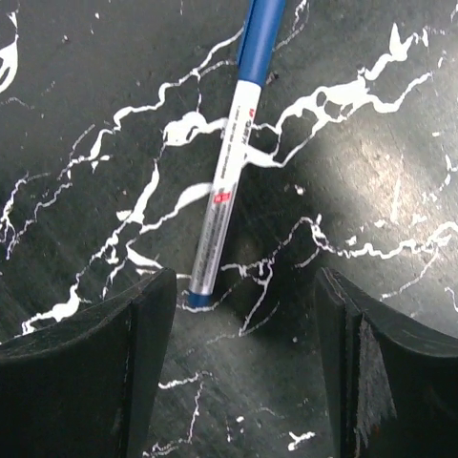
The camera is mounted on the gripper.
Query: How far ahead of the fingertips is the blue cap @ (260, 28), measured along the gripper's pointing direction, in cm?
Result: The forward distance from the fingertips along the tool axis to the blue cap @ (260, 28) is 7.3 cm.
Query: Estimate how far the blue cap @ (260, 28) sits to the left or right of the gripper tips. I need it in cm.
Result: Measured sideways from the fingers, the position of the blue cap @ (260, 28) is 0.8 cm to the right.
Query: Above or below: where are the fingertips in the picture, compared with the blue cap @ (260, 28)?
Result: In the picture, the fingertips are below the blue cap @ (260, 28).
